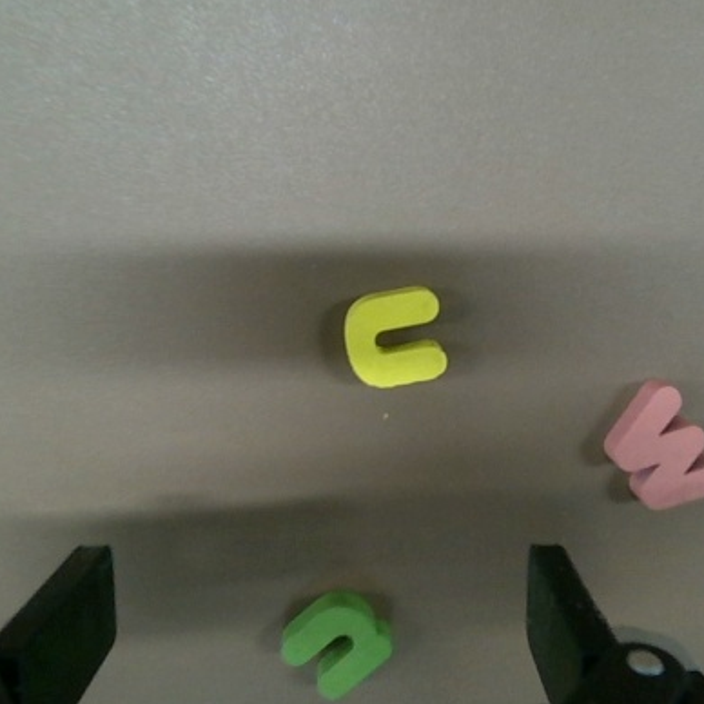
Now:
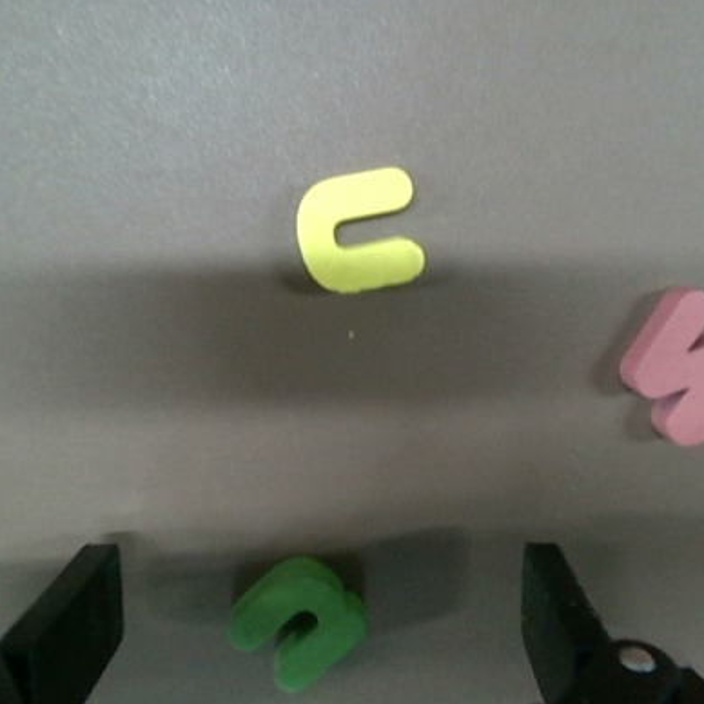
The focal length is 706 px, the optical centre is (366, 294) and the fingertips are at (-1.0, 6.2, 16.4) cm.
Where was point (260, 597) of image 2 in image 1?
[307, 623]
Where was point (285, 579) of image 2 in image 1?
[327, 609]
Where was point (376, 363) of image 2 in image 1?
[405, 437]
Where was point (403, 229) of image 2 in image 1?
[431, 336]
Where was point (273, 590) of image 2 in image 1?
[317, 617]
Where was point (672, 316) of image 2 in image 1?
[647, 406]
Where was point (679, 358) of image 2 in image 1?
[652, 440]
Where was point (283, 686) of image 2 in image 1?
[325, 694]
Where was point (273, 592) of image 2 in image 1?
[317, 619]
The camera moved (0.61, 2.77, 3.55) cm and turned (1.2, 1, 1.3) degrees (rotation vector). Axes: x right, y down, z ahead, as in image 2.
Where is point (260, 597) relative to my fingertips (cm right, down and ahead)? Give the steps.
In image 1: (307, 623)
Lens distortion: small
With the camera's turn undone = (307, 623) rotated by (-1.2, -1, -1.3) degrees = (302, 643)
Disparity in y = 643 - 597 = 46 px
Pixels from centre = 643 - 294 = 349 px
Depth = (focal length * move down - pixels from centre * move ahead) / disparity = (706 * 2.77 - 349 * 3.55) / 46 = (1955.62 - 1238.95) / 46 = 716.67 / 46 = 15.6 cm
Right of the camera = (x - centre x) * depth / focal length = (260 - 366) * 15.6 / 706 = -2.3 cm
Down from the camera = (y - centre y) * depth / focal length = (597 - 294) * 15.6 / 706 = 6.7 cm
From the fingertips = (right, down, depth) - fingertips = (-2.3, 6.7, 15.6) - (-1.0, 6.2, 16.4) = (-1.3, 0.5, -0.8) cm
Is that point where the fingertips would close? yes
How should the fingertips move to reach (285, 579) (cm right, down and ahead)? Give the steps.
In image 1: (327, 609)
Lens distortion: small
With the camera's turn undone = (327, 609) rotated by (-1.2, -1, -1.3) degrees = (322, 628)
Disparity in y = 628 - 579 = 49 px
Pixels from centre = 628 - 294 = 334 px
Depth = (focal length * move down - pixels from centre * move ahead) / disparity = (706 * 2.77 - 334 * 3.55) / 49 = (1955.62 - 1185.7) / 49 = 769.92 / 49 = 15.7 cm
Right of the camera = (x - centre x) * depth / focal length = (285 - 366) * 15.7 / 706 = -1.8 cm
Down from the camera = (y - centre y) * depth / focal length = (579 - 294) * 15.7 / 706 = 6.3 cm
From the fingertips = (right, down, depth) - fingertips = (-1.8, 6.3, 15.7) - (-1.0, 6.2, 16.4) = (-0.8, 0.1, -0.7) cm
Is that point where the fingertips would close? yes
